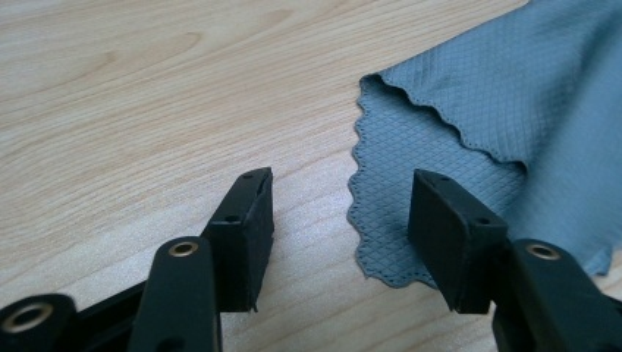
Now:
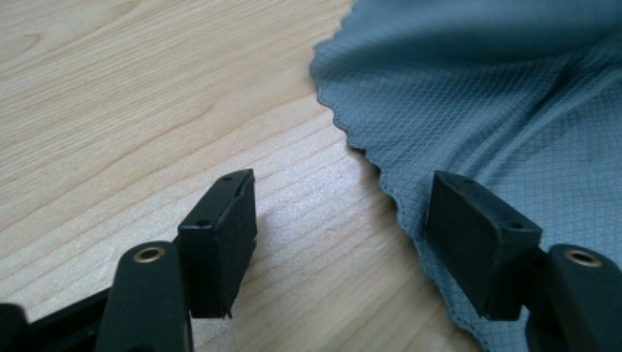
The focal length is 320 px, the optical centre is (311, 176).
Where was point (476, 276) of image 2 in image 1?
on the gripper
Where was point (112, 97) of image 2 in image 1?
[272, 108]
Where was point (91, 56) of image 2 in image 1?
[249, 62]
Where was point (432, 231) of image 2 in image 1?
on the gripper
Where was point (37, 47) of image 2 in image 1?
[198, 46]
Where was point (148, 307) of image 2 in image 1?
on the gripper
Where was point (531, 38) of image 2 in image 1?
out of view
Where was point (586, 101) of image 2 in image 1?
out of view
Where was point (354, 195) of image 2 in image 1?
hidden
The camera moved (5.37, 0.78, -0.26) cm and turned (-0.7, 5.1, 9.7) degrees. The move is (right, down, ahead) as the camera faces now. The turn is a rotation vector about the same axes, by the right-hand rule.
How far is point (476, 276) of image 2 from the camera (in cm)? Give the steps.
In image 1: it moves with the camera, so can't triangulate
Estimated depth ≈ 7.1 cm
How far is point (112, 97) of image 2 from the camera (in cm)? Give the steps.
In image 1: (272, 108)
Lens distortion: small
Corrected for the turn = (272, 108) rotated by (0.7, -5.1, -9.7) degrees = (231, 113)
Parallax in x = 231 - 112 = 119 px
Pixels from centre = 231 - 311 = -80 px
Depth = (focal length * move right - pixels from centre * move ahead) / parallax = (320 * 5.37 - (-80) * (-0.26)) / 119 = (1718.4 - 20.8) / 119 = 1697.6 / 119 = 14.3 cm
